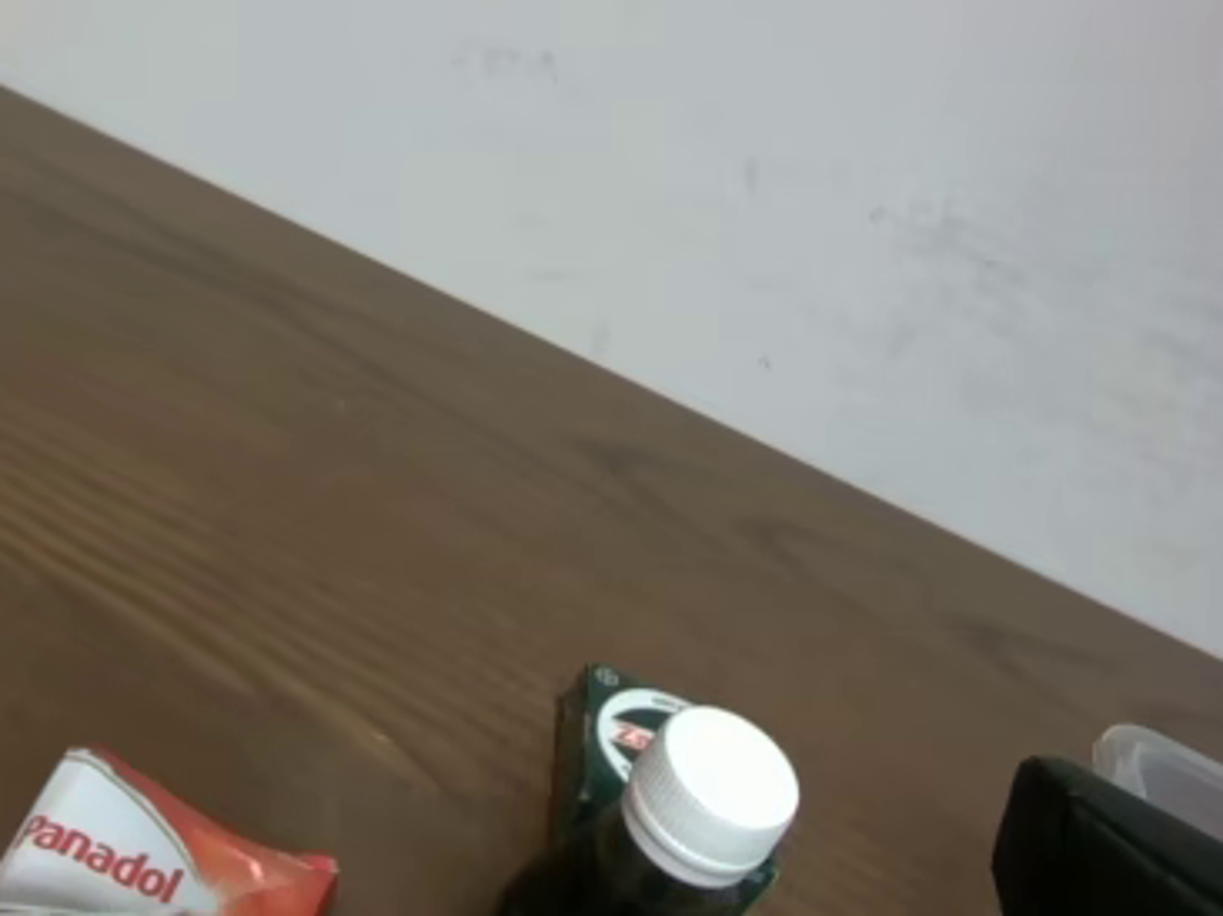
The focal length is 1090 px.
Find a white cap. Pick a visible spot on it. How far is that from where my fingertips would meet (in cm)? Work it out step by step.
Where the fingertips would meet: pixel (448, 821), depth ≈ 9.5 cm
White cap: pixel (713, 790), depth ≈ 20.3 cm
Forward = object depth − fingertip depth = 20.3 − 9.5 = 10.8 cm
Right of the fingertips ≈ 4.9 cm
Down from the fingertips ≈ 3.3 cm
Straight-line distance = √(forward² + right² + down²) = √(10.8² + 4.9² + 3.3²) = 12.3 cm
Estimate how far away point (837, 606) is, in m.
0.50
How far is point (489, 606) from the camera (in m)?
0.41
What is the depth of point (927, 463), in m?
0.59
